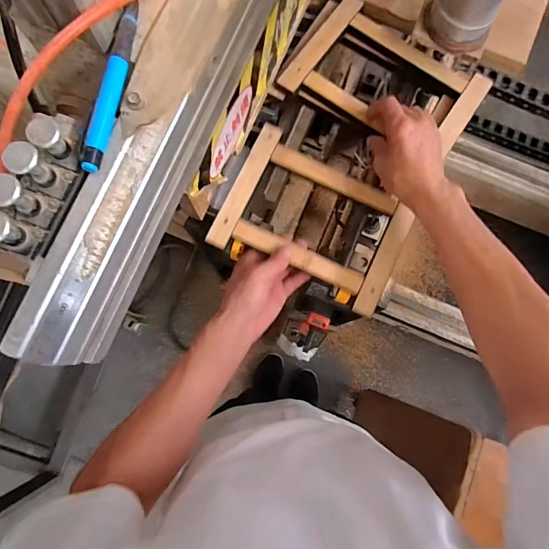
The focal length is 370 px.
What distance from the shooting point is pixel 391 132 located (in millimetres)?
441

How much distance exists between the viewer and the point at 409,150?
17.08 inches

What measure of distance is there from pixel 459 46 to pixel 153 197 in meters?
0.46

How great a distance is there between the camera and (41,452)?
1.44m

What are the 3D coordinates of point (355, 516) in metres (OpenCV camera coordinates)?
(0.056, 0.167, 0.246)

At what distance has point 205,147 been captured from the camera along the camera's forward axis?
0.35m

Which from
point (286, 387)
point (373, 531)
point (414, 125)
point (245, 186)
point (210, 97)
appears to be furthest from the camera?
point (286, 387)

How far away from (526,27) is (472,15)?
0.17 metres

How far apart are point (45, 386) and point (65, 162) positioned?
4.685 ft

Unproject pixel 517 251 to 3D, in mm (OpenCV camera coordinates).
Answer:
(1158, -104, 1768)

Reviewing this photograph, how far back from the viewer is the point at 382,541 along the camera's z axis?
21.9cm

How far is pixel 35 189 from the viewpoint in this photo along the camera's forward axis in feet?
0.81

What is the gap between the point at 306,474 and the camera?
0.31 m

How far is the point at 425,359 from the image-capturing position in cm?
146.7

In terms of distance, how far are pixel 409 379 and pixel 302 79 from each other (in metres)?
1.30

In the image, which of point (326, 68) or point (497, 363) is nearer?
point (497, 363)

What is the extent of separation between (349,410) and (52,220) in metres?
1.40

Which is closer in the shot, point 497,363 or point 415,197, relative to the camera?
point 497,363

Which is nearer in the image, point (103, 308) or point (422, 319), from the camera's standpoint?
point (103, 308)

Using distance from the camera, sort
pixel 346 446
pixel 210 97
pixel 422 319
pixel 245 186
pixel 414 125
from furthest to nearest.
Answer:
pixel 422 319
pixel 245 186
pixel 414 125
pixel 346 446
pixel 210 97

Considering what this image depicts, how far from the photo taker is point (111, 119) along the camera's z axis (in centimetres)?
25.6

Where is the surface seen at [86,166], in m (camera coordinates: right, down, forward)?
(-0.119, -0.068, 0.245)

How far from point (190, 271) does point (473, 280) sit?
4.294 ft
